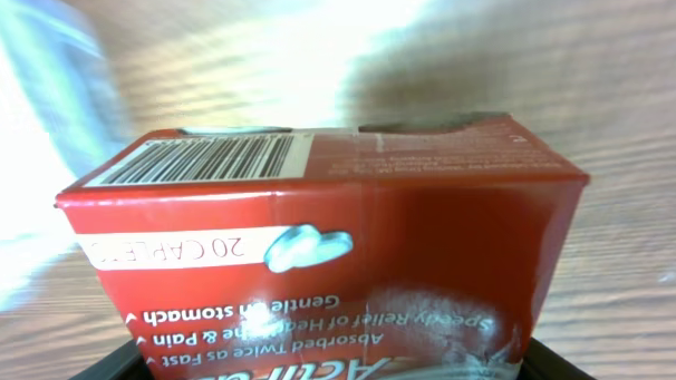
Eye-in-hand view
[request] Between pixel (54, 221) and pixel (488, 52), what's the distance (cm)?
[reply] roughly 29.2 centimetres
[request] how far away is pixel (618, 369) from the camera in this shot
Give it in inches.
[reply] roughly 8.3 inches
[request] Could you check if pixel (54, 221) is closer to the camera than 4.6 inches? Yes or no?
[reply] no
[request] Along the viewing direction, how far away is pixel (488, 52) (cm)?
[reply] roughly 15.9 centimetres
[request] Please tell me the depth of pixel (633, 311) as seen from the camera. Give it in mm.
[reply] roughly 194 millimetres
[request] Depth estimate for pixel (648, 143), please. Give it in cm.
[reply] roughly 16.1 centimetres
